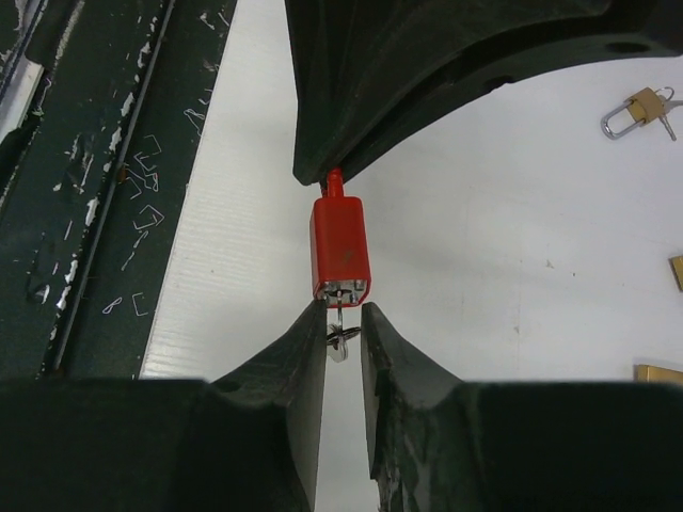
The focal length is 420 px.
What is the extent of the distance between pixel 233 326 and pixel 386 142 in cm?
15.1

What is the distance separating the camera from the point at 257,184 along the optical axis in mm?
264

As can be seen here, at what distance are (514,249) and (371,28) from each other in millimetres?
243

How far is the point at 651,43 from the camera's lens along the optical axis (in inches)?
3.03

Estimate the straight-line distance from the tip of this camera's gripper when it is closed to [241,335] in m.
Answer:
0.11

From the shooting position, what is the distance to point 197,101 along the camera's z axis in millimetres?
282

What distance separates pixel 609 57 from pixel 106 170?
24.4 cm

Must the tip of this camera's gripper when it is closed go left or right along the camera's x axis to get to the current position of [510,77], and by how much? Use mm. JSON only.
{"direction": "right", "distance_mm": 43}

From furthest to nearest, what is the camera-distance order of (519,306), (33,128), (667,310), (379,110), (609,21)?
(667,310)
(519,306)
(33,128)
(379,110)
(609,21)

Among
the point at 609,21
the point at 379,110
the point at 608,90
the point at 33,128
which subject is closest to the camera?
the point at 609,21

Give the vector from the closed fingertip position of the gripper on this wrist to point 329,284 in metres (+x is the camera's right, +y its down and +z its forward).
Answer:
(-0.004, -0.011, -0.015)

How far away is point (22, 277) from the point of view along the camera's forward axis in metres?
0.21

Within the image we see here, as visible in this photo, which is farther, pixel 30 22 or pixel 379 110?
pixel 30 22

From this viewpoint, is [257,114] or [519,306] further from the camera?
[519,306]

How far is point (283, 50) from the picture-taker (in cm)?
29.3

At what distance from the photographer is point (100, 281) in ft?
0.79

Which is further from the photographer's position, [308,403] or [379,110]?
[379,110]

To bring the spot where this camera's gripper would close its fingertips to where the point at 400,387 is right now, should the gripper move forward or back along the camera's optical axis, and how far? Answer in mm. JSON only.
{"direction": "back", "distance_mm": 76}

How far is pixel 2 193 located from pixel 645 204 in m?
0.47

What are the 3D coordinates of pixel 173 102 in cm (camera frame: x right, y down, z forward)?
(-11.5, -10.5, 27.7)

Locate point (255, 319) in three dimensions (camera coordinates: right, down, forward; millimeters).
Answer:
(-52, 34, 245)

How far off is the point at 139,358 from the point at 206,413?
0.758 ft

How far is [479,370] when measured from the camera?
281 millimetres

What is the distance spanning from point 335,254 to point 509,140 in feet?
0.86

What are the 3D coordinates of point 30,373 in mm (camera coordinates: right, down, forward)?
(-156, 56, 205)

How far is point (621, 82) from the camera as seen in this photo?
0.40 m

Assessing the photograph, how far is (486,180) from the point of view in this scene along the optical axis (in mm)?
320
